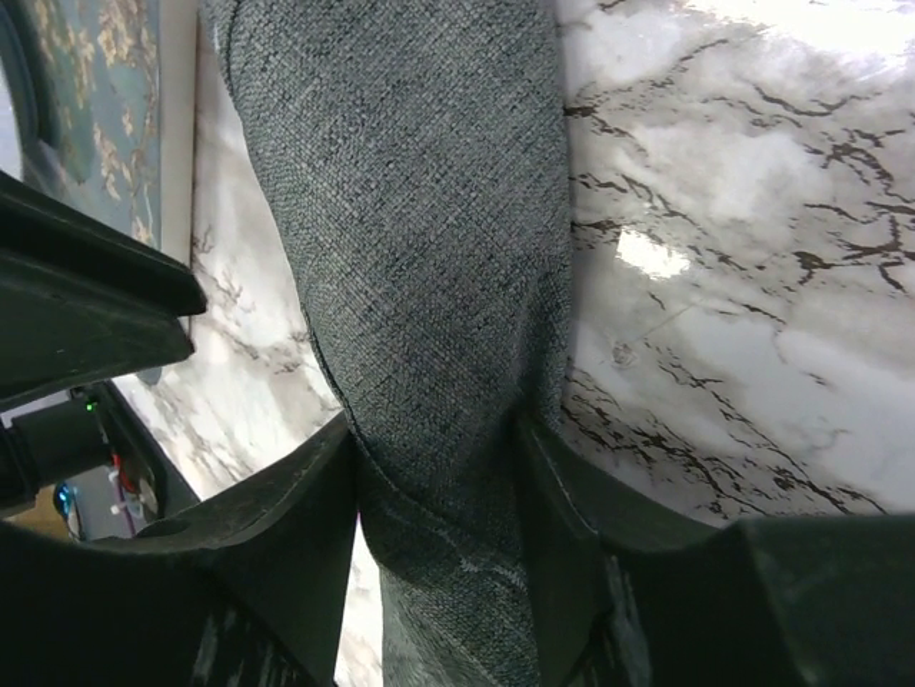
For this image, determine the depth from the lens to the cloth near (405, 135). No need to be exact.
11 cm
